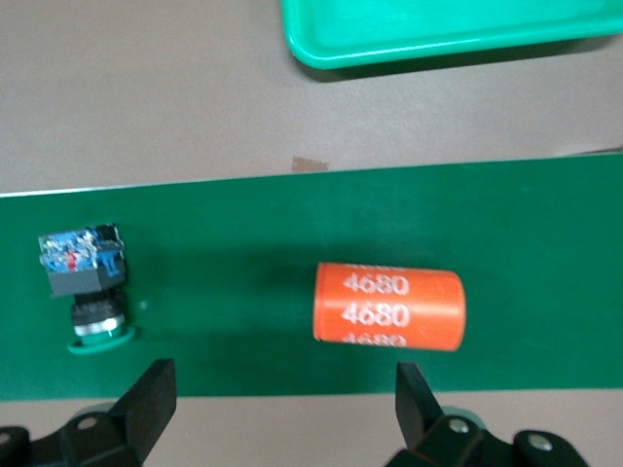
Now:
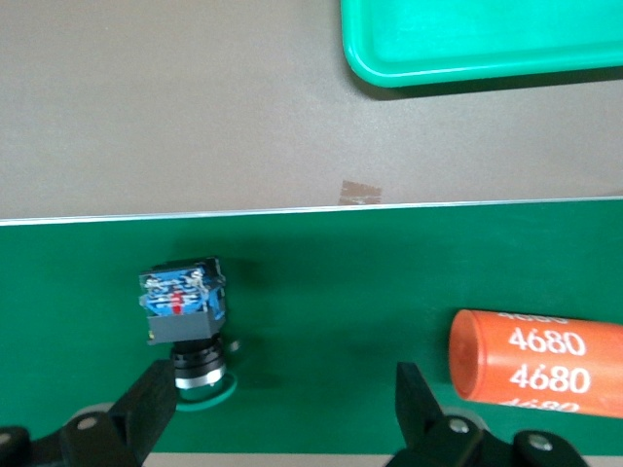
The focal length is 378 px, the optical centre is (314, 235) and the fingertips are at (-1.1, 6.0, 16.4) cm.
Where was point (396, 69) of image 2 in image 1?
[333, 52]
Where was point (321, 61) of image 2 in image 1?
[270, 49]
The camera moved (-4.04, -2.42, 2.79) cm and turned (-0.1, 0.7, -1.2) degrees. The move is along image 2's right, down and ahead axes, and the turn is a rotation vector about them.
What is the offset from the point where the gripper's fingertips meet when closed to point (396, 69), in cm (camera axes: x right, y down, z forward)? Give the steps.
Match in image 1: (333, 52)
Lens distortion: small
With the camera's turn undone = (333, 52) rotated by (0.1, -0.7, 1.2) degrees = (332, 52)
Disparity in x = 332 - 396 = -64 px
Pixels from centre = 332 - 314 = 18 px
Depth = (focal length × move right - pixels from centre × move ahead) / disparity = (378 × (-4.04) - 18 × 2.79) / (-64) = (-1527.12 - 50.22) / (-64) = -1577.34 / (-64) = 24.6 cm
Right of the camera = (x - centre x) × depth / focal length = (396 - 314) × 24.6 / 378 = 5.3 cm
Down from the camera = (y - centre y) × depth / focal length = (69 - 235) × 24.6 / 378 = -10.8 cm
From the fingertips = (right, down, depth) - fingertips = (5.3, -10.8, 24.6) - (-1.1, 6.0, 16.4) = (6.4, -16.8, 8.2) cm
Between the fingers? no
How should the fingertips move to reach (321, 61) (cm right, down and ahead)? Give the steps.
Match in image 1: (270, 49)
Lens distortion: small
With the camera's turn undone = (270, 49) rotated by (0.1, -0.7, 1.2) degrees = (269, 47)
Disparity in x = 269 - 321 = -52 px
Pixels from centre = 269 - 314 = -45 px
Depth = (focal length × move right - pixels from centre × move ahead) / disparity = (378 × (-4.04) - (-45) × 2.79) / (-52) = (-1527.12 - (-125.55)) / (-52) = -1401.57 / (-52) = 27.0 cm
Right of the camera = (x - centre x) × depth / focal length = (321 - 314) × 27.0 / 378 = 0.5 cm
Down from the camera = (y - centre y) × depth / focal length = (61 - 235) × 27.0 / 378 = -12.4 cm
From the fingertips = (right, down, depth) - fingertips = (0.5, -12.4, 27.0) - (-1.1, 6.0, 16.4) = (1.6, -18.4, 10.6) cm
Between the fingers? no
